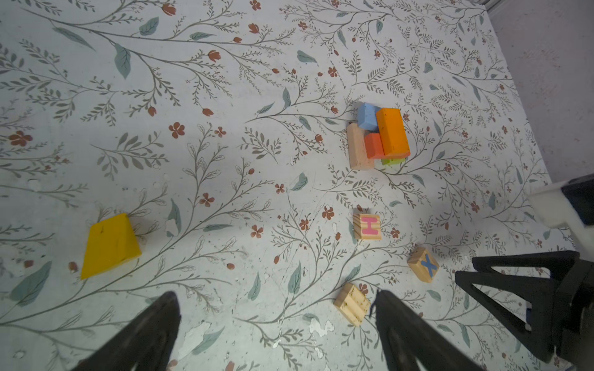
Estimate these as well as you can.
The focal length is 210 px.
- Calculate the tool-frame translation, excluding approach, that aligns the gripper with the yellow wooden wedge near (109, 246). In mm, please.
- The alignment correction needed for the yellow wooden wedge near (109, 246) in the gripper's frame is 135 millimeters left and 29 millimeters down.
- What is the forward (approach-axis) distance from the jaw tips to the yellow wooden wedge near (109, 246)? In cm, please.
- The yellow wooden wedge near (109, 246) is 6.9 centimeters ahead.
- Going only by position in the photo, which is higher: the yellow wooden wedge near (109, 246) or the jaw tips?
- The yellow wooden wedge near (109, 246) is higher in the photo.
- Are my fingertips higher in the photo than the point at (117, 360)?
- Yes.
